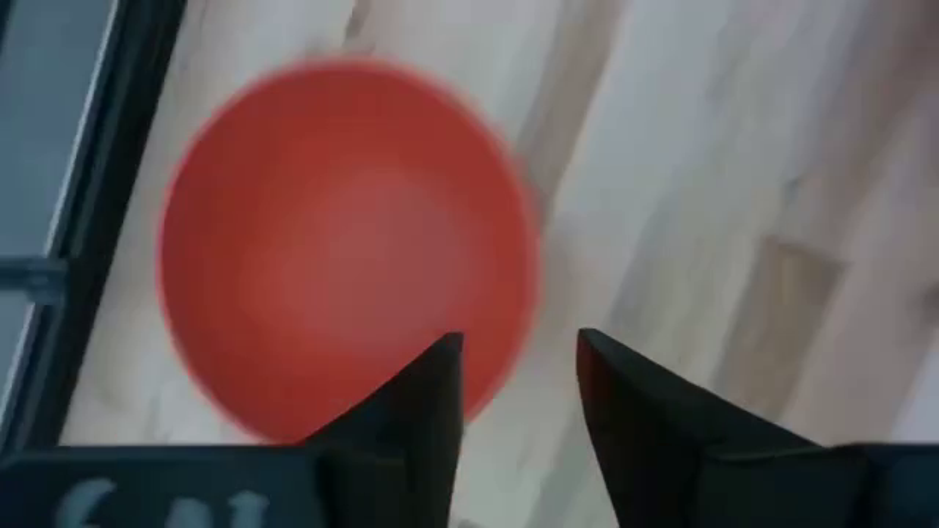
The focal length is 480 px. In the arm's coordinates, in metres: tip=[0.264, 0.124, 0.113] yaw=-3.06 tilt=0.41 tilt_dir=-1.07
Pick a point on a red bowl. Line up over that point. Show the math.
Red bowl: at (345, 241)
Where the gripper would land: (532, 327)
Offset right in the image ≈ -0.097 m
Offset up in the image ≈ 0.037 m
Image right, in the arm's axes = (cos(yaw), sin(yaw)) = (cos(-3.06), sin(-3.06)) = (-0.997, -0.082)
Image up, in the arm's axes = (-sin(yaw), cos(yaw)) = (0.082, -0.997)
Move = offset right × image right + offset up × image up = -0.097 × (-0.997, -0.082) + 0.037 × (0.082, -0.997) = (0.100, -0.029) m
New position = tip + move = (0.264, 0.124) + (0.100, -0.029) = (0.364, 0.095) m
Distance to move = √(0.100² + (-0.029)²) = 0.104 m
Already lined up (within 0.02 m)? 0.104 ≥ 0.02, so no
